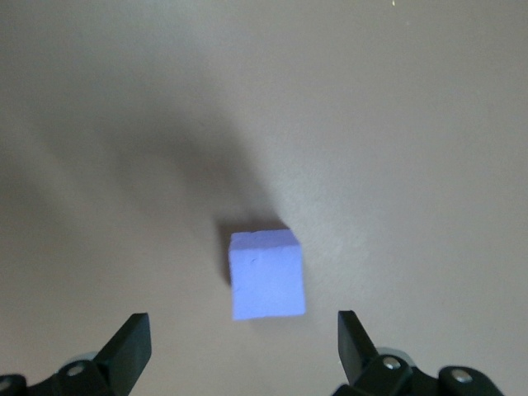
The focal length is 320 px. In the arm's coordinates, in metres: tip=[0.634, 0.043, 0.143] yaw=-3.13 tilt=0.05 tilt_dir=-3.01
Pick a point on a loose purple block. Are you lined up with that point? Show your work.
Loose purple block: pixel (266, 275)
Where the gripper would land: (245, 261)
Offset right in the picture ≈ 0.016 m
Offset up in the picture ≈ -0.011 m
Picture right, in the arm's axes = (cos(yaw), sin(yaw)) = (cos(-3.13), sin(-3.13)) = (-1.000, -0.012)
Picture up, in the arm's axes = (-sin(yaw), cos(yaw)) = (0.012, -1.000)
Move = offset right × picture right + offset up × picture up = 0.016 × (-1.000, -0.012) + (-0.011) × (0.012, -1.000) = (-0.016, 0.011) m
Target = tip + move = (0.634, 0.043) + (-0.016, 0.011) = (0.618, 0.054) m
Length of the move = √((-0.016)² + 0.011²) = 0.019 m
Lined up (within 0.02 m)? 0.019 < 0.02, so yes
